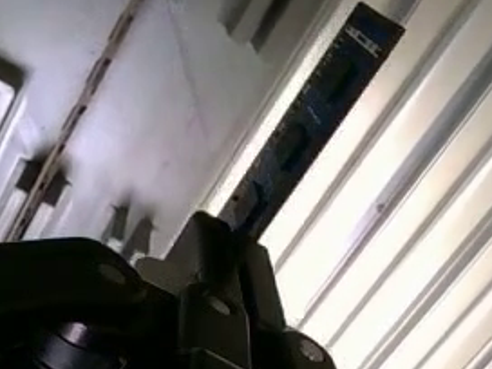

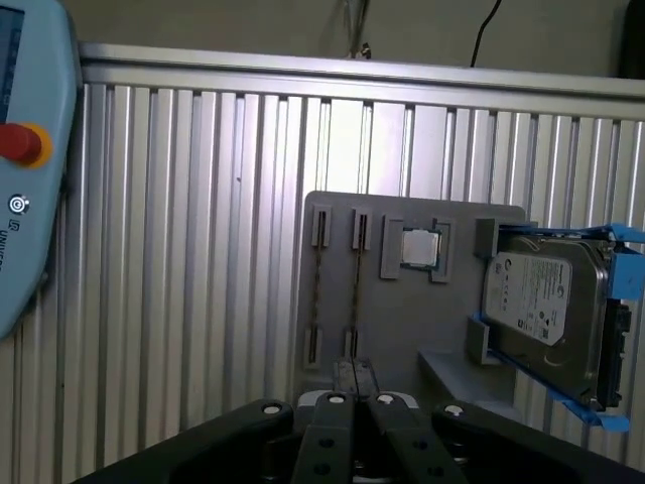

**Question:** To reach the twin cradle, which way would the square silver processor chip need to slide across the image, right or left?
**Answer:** left

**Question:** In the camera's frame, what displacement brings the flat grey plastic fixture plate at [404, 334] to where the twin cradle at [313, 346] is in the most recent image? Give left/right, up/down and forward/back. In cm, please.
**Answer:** left: 8.4 cm; down: 0.7 cm; back: 1.7 cm

